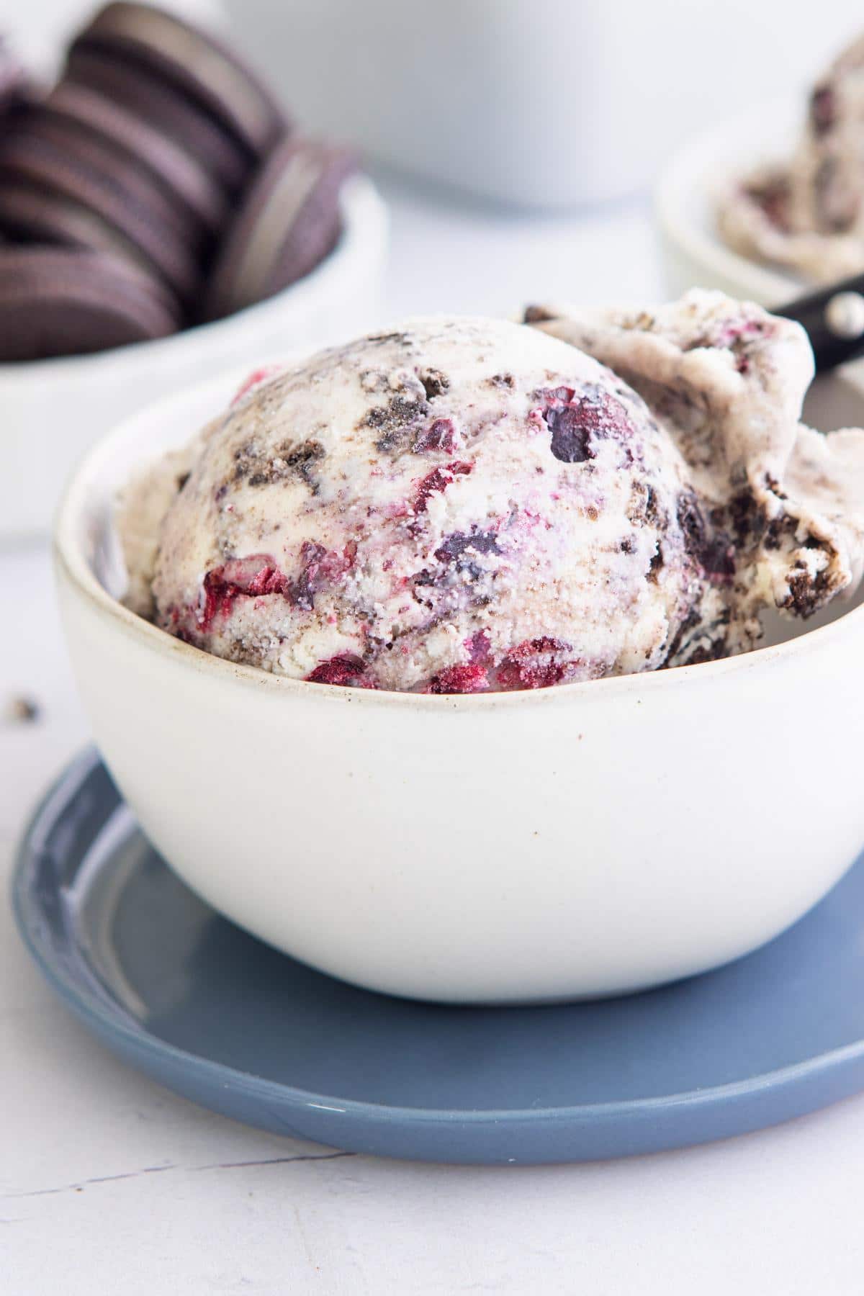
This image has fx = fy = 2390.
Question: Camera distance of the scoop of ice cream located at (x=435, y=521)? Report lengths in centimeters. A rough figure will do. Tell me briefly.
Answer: 26 centimeters or so.

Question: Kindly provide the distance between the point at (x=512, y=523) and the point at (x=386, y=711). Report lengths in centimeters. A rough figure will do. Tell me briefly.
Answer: Roughly 3 centimeters in a straight line.

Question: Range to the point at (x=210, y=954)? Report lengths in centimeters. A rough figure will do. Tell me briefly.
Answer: Close to 28 centimeters.

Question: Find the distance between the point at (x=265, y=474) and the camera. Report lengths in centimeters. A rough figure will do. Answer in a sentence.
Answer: The point at (x=265, y=474) sits about 27 centimeters away.

